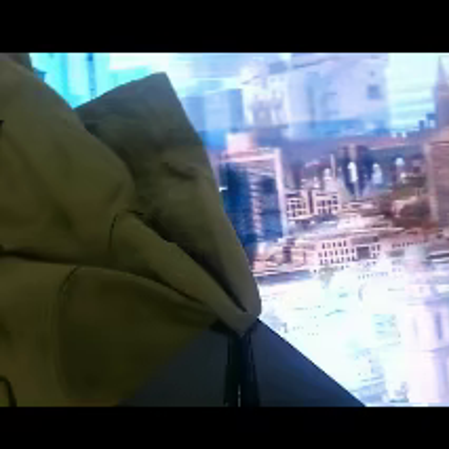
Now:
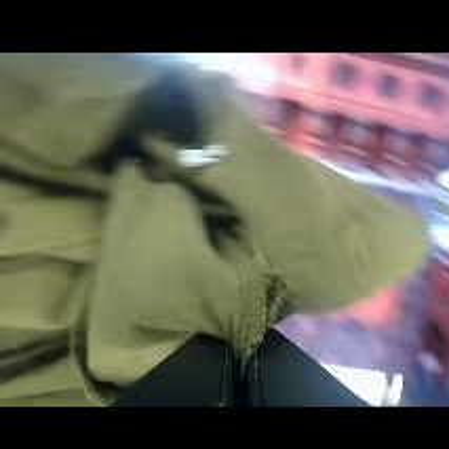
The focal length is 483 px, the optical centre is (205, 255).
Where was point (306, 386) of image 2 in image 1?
on the gripper
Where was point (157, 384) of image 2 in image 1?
on the gripper
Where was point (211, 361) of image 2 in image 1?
on the gripper
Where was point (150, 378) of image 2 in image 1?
on the gripper
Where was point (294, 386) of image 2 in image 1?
on the gripper
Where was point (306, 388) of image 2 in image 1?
on the gripper
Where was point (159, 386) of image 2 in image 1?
on the gripper
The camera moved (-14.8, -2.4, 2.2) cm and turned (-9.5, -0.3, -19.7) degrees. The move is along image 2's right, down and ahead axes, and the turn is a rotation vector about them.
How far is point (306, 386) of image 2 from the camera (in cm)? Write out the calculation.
Match in image 1: it moves with the camera, so can't triangulate
Estimated depth ~ 11.0 cm
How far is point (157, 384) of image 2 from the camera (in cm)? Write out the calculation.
Match in image 1: it moves with the camera, so can't triangulate
Estimated depth ~ 11.0 cm
